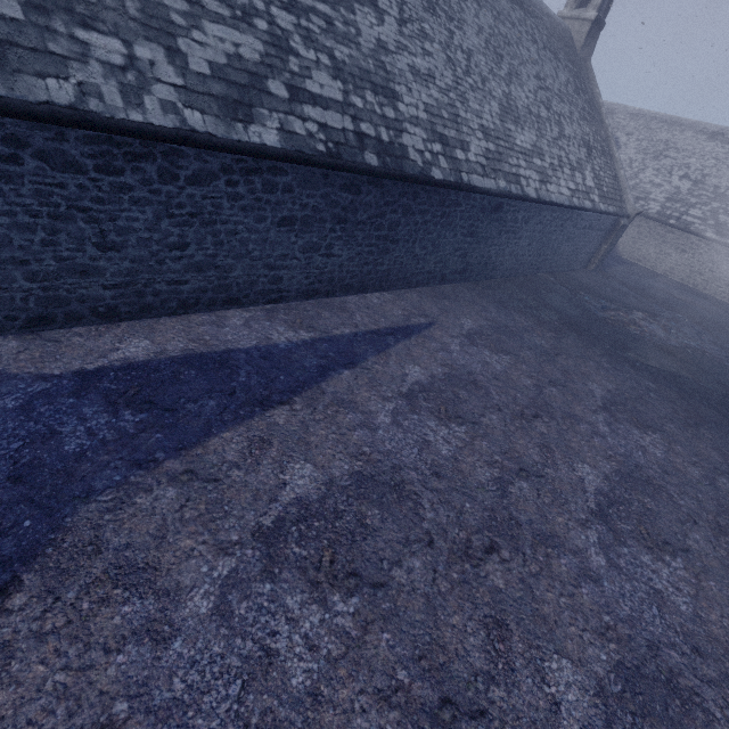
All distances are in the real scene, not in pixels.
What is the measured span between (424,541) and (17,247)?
6167 mm

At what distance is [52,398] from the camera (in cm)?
445

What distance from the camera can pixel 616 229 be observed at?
712 inches

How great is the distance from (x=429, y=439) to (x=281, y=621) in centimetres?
318

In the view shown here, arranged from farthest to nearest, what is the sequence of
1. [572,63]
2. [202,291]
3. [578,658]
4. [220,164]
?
[572,63]
[202,291]
[220,164]
[578,658]

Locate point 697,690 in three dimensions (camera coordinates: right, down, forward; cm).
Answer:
(341, 334, 373)

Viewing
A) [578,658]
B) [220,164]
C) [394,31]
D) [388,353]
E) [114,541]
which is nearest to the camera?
[114,541]

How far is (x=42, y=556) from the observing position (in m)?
3.17

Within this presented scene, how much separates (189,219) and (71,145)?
5.14 feet

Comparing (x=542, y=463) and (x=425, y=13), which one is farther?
(x=425, y=13)

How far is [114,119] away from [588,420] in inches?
353

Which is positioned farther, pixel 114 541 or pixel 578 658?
pixel 578 658

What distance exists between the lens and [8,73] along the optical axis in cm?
376

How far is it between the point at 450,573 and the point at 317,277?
20.1ft

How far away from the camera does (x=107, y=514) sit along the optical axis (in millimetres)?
3572

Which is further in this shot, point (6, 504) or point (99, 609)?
point (6, 504)

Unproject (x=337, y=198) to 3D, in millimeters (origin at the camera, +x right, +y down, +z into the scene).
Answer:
(-522, -3234, 7113)

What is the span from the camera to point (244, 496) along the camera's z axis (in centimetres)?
410

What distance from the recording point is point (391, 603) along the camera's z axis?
3.62 meters

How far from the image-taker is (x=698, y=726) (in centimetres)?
347

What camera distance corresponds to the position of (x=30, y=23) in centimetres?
396

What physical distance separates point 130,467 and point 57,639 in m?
1.58

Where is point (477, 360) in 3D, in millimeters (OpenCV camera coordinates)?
(2512, -88, 8078)
